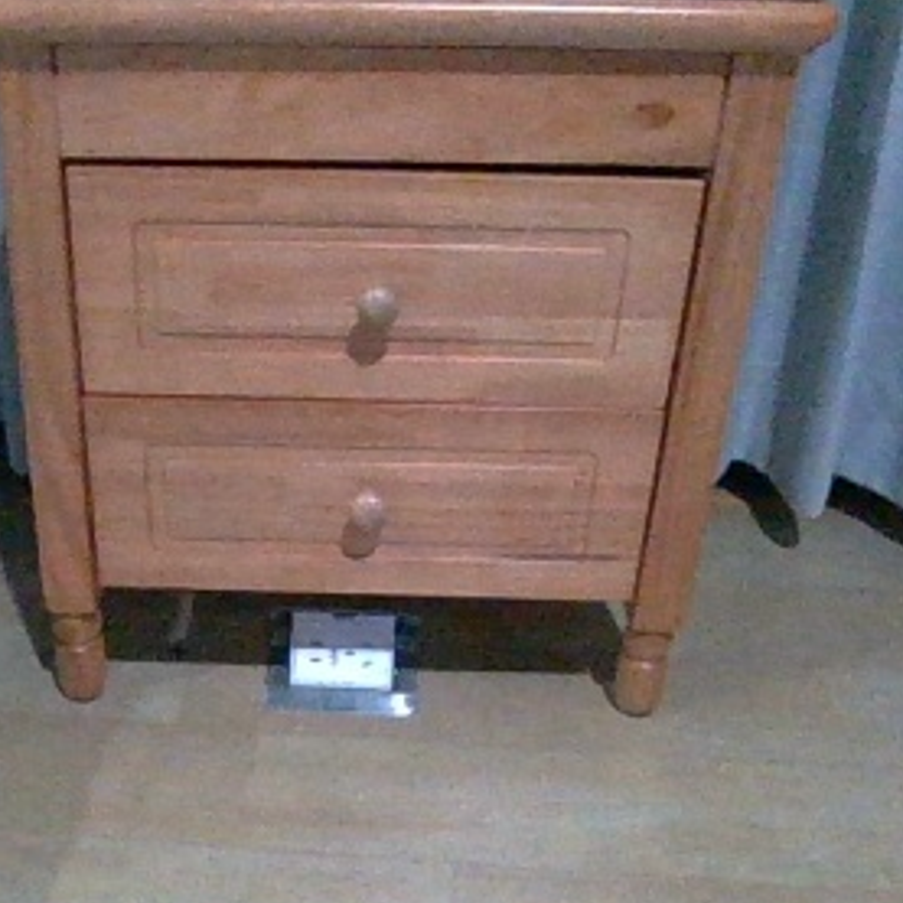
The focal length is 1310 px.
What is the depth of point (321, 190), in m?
0.757
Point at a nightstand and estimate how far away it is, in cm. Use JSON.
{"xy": [145, 8], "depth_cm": 69.3}
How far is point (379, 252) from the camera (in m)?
0.773
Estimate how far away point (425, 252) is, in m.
0.770
